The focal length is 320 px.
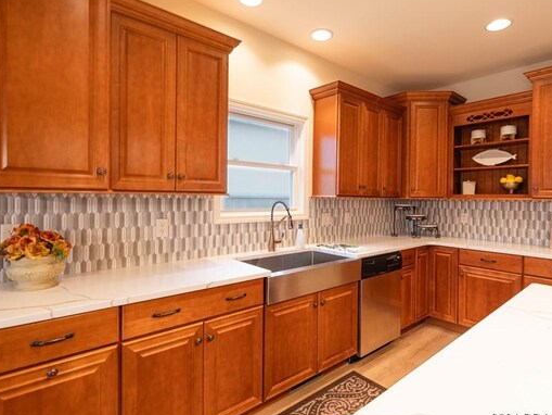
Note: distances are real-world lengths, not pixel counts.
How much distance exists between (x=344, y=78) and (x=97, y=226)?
8.88 ft

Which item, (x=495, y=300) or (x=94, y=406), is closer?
(x=94, y=406)

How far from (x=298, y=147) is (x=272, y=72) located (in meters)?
0.70

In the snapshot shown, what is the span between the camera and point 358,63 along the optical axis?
321 cm

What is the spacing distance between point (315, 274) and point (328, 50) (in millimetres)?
2070

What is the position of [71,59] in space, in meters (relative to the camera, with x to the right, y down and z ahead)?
(-0.96, -0.70, 1.56)

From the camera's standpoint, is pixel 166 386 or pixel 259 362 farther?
pixel 259 362

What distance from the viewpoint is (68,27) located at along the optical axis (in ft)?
5.08

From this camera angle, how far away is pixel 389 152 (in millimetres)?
3343

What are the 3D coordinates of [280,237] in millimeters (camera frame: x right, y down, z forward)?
(47, 261, 2832)

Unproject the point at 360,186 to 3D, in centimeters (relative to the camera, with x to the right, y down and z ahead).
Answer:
(83, -21, 304)

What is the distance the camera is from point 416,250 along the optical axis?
315cm

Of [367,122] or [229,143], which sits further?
[367,122]

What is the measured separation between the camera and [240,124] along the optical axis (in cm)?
266

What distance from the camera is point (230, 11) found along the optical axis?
239 cm

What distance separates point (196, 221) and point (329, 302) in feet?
3.75

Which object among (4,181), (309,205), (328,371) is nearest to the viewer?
(4,181)

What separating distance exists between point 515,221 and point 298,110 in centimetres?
256

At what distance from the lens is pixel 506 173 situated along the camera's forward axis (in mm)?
3289

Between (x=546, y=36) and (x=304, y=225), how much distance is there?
103 inches

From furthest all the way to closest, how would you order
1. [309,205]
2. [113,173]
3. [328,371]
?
[309,205] > [328,371] > [113,173]

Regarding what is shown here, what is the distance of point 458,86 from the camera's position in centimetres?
365

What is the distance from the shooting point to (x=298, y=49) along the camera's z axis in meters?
2.91
